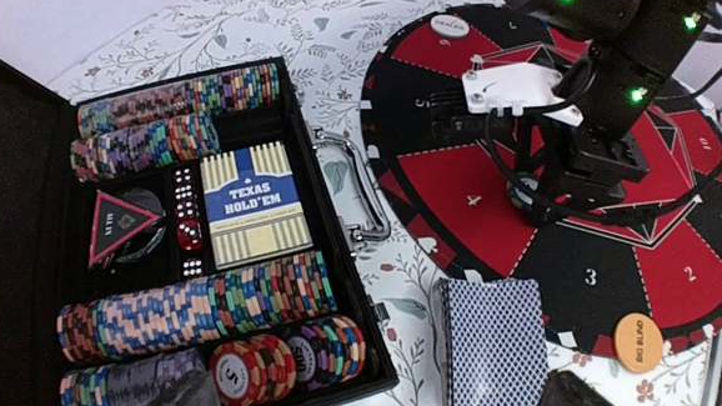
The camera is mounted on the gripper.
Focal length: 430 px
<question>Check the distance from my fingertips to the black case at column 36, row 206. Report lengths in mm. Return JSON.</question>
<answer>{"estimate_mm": 298}</answer>
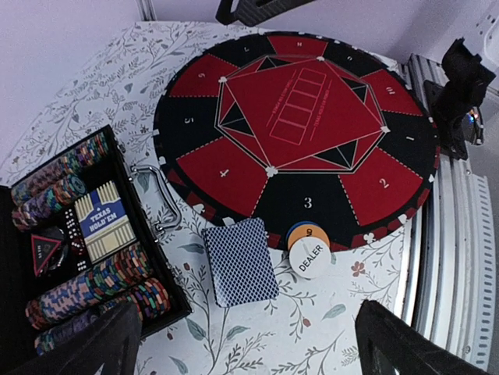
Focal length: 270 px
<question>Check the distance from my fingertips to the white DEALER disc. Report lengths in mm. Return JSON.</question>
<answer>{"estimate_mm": 199}</answer>
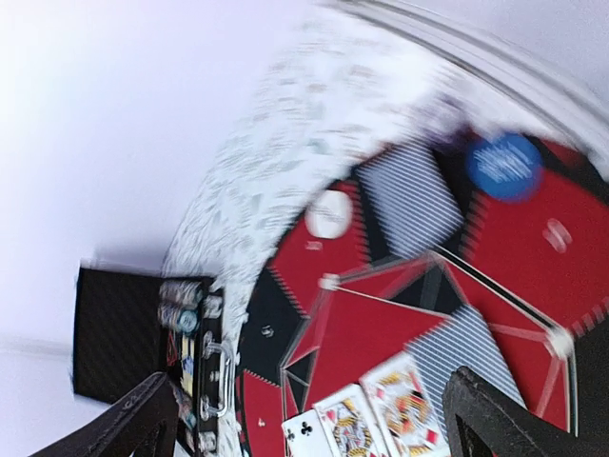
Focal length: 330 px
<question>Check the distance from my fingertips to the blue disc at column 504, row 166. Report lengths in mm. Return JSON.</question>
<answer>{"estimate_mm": 191}</answer>
